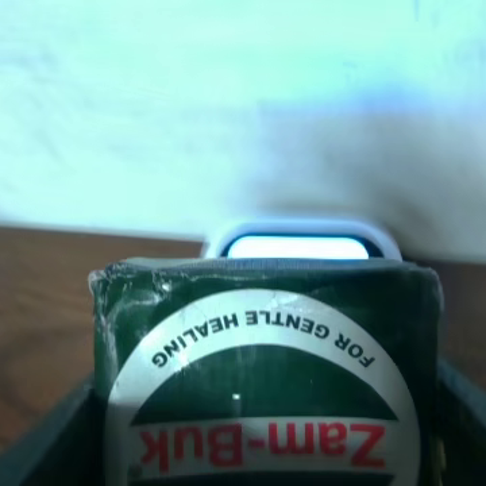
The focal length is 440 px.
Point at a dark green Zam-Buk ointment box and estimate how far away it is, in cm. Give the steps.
Position in the image: (266, 355)
Endpoints: (96, 372), (436, 372)
Size in pixels = 436 - 96 = 340 px
Physical size ≈ 5.6 cm
Depth = focal length × physical size / size in pixels = 440 × 5.6 / 340 = 7.2 cm
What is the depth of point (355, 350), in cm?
6.8
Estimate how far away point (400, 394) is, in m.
0.07
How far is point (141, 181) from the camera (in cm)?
26.4
